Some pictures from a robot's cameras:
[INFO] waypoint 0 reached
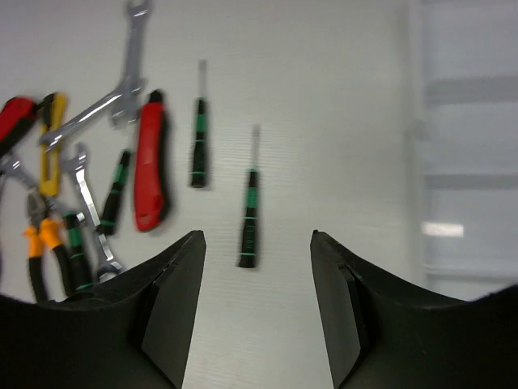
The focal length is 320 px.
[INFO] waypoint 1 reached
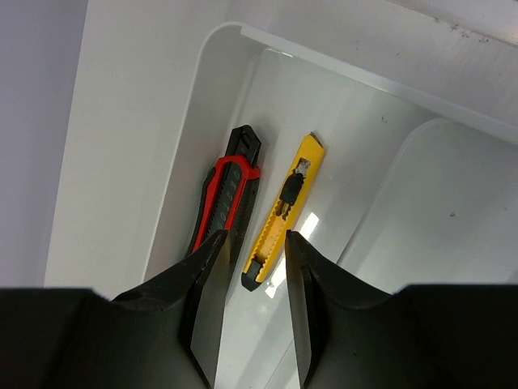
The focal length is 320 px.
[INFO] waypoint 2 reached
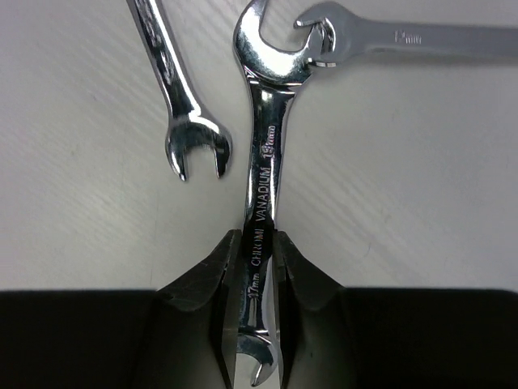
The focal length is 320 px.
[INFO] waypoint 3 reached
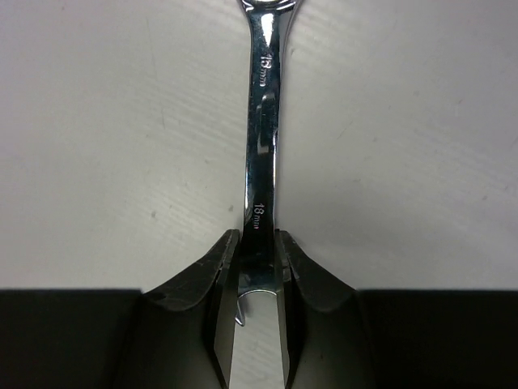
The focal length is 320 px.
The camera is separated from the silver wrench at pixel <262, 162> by 13.3 centimeters.
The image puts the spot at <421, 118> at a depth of 12.6 centimeters.
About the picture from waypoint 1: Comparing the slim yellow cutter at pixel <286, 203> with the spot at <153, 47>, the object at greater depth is the spot at <153, 47>.
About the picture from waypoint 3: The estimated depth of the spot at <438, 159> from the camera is 12.8 centimeters.
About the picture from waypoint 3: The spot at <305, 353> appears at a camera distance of 6.4 centimeters.
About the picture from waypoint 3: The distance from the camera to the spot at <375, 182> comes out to 13.3 centimeters.
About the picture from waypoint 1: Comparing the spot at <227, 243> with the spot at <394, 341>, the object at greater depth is the spot at <227, 243>.
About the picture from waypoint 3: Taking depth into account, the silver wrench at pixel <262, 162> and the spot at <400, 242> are 7.0 centimeters apart.
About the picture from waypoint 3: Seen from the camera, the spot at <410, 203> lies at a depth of 13.3 centimeters.
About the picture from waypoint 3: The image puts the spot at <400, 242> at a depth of 13.8 centimeters.
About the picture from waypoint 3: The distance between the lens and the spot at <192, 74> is 13.3 centimeters.
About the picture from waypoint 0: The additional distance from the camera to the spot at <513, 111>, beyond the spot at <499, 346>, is 24.0 centimeters.
